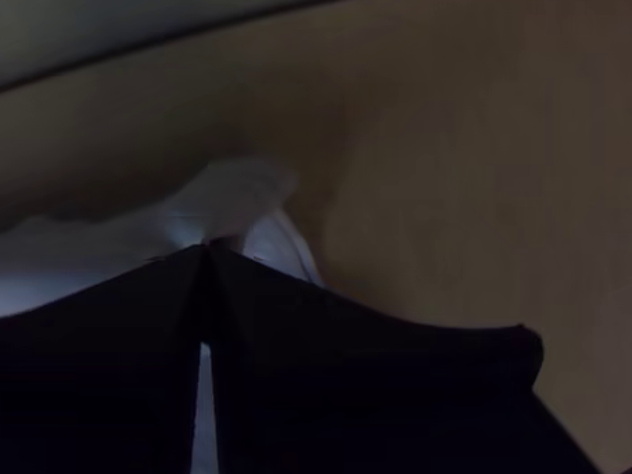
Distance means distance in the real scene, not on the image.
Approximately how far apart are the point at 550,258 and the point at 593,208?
37 millimetres

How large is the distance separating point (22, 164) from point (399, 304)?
23.1 centimetres

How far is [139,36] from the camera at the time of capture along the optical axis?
0.261 metres

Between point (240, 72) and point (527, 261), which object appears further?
point (240, 72)

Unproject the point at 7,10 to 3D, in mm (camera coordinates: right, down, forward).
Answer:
(-174, -125, 207)

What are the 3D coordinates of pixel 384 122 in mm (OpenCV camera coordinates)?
(36, -57, 239)

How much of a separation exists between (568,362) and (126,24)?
0.314 meters

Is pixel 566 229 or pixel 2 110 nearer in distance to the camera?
pixel 566 229

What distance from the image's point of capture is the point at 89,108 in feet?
0.825

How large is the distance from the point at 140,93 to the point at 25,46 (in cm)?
9.0

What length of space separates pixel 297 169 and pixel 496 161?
4.10 inches

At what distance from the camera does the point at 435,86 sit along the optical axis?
0.788ft

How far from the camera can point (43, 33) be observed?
0.777 ft

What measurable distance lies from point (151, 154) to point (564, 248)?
0.226 metres

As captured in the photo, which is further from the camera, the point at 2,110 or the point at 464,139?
the point at 2,110

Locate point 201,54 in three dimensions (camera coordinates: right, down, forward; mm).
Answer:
(-64, -104, 251)

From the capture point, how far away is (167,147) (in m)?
0.244

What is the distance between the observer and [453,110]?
23.8cm

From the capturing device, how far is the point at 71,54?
261 mm

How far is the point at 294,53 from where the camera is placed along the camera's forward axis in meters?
0.248

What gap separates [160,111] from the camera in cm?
24.8
